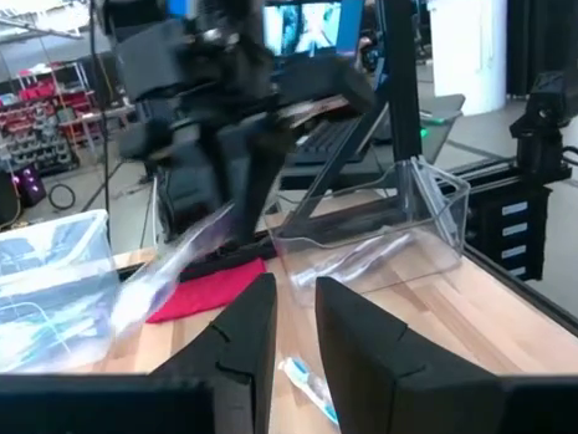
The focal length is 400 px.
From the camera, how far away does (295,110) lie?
25.3 cm

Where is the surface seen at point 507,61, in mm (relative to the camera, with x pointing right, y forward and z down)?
(2167, 4164, -1546)

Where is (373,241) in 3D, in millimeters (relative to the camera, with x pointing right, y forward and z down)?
(121, 592, 36)

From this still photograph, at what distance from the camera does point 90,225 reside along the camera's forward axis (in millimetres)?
520

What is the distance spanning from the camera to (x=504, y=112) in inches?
163.80

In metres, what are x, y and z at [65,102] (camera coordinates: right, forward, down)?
(-2.755, 4.747, -1.410)

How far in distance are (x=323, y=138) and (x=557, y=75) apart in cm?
42.5

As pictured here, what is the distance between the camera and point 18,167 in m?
4.282

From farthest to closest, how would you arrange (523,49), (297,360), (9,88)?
(9,88) → (523,49) → (297,360)

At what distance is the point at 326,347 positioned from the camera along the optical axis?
92 millimetres

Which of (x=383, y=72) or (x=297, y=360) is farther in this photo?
(x=383, y=72)

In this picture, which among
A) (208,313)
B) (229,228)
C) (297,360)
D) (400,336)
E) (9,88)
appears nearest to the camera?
(400,336)

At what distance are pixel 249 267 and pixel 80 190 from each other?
173.34 inches

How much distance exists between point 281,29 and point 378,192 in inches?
21.03

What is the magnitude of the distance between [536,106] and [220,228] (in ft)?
2.105

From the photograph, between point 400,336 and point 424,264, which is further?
point 424,264

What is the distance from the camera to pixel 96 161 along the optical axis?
5.127m

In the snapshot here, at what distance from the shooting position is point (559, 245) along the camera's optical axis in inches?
79.96

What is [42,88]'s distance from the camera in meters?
4.632

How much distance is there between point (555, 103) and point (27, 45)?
17.871ft

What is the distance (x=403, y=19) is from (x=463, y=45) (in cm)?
410.9

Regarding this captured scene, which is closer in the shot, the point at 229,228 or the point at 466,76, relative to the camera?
the point at 229,228

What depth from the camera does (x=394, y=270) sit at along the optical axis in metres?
0.555
